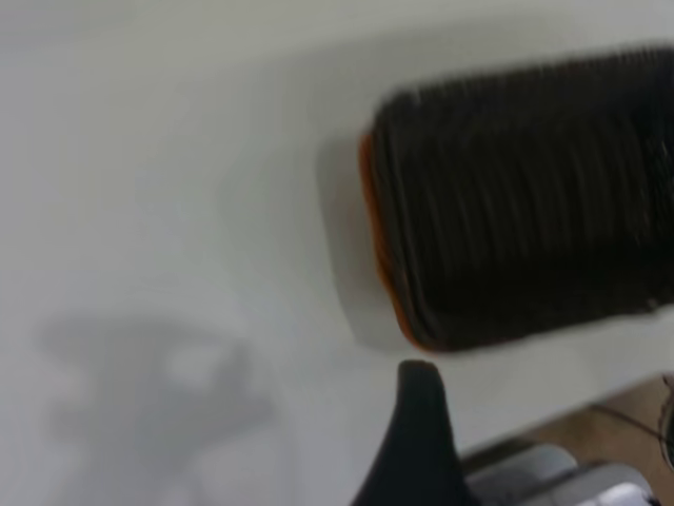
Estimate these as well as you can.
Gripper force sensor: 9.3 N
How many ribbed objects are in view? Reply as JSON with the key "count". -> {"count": 1}
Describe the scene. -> A dark, ribbed, basket-like object with an orange edge sits on a white surface, partly cut off by the right side of the photo. A dark, pointed gripper finger reaches in from the bottom, and a soft shadow falls on the surface at the lower left. The view is somewhat blurry.
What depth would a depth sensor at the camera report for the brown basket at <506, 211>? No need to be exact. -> 535mm
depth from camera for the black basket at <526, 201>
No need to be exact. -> 540mm
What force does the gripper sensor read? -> The gripper force sensor reads 9.3 N.
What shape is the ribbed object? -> It is roughly rectangular with rounded corners.
